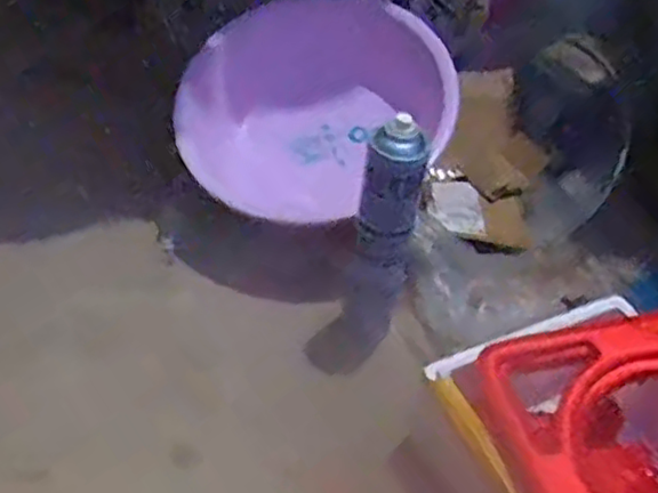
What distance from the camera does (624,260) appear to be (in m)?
1.155

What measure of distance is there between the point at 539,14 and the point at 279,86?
15.70 inches

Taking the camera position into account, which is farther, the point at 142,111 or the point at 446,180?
the point at 446,180

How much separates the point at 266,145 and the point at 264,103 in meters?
0.065

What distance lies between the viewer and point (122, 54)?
0.979 metres

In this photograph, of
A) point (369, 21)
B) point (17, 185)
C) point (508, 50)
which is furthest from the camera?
point (508, 50)

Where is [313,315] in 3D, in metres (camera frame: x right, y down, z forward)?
(-0.021, 0.092, 0.991)

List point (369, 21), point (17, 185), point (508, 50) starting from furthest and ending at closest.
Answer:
point (508, 50) → point (369, 21) → point (17, 185)

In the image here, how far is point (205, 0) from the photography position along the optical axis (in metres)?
1.111

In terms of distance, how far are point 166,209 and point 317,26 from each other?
1.150 ft

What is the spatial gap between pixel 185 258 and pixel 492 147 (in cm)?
52.5

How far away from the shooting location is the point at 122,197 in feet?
3.296

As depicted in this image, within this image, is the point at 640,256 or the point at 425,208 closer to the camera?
the point at 425,208

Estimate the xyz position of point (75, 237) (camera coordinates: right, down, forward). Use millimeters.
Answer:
(-330, -11, 961)

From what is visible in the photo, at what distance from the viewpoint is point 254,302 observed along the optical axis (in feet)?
3.217

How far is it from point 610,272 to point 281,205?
52.0 cm

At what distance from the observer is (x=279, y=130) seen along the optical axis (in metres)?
1.164

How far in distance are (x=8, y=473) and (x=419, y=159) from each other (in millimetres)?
584

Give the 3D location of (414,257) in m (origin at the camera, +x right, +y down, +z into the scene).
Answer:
(0.106, 0.014, 0.949)

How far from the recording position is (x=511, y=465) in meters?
0.703

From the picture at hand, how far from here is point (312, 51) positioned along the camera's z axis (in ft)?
3.688

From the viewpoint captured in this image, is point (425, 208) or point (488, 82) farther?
point (488, 82)

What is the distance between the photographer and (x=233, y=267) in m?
1.025
